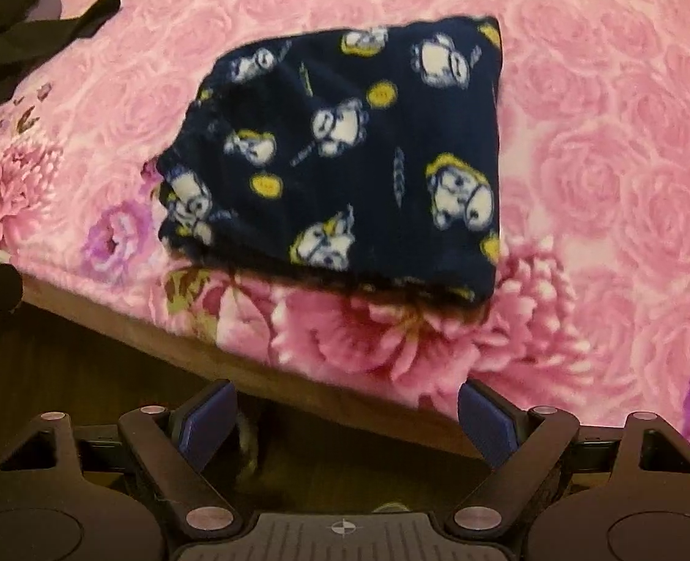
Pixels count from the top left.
Prompt: Given the point at (452, 1) and the point at (104, 401), return the one closer to the camera.
Response: The point at (452, 1) is in front.

Prompt: Which is closer to where the photo was taken from, the point at (185, 79) or the point at (242, 57)?
Response: Going with the point at (242, 57).

Prompt: Depth of the navy garment seen at (345, 160) from the viewer?
Response: Roughly 37.4 centimeters from the viewpoint.

Prompt: Okay, the point at (478, 318) versus the point at (172, 249): which one's closer to the camera?
Response: That's the point at (478, 318).

Prompt: Less than 90 centimeters from the camera: is that where the point at (520, 372) is?
Response: yes

Prompt: The point at (520, 372) to the point at (172, 249), how far?
Response: Looks like 35.7 centimeters.

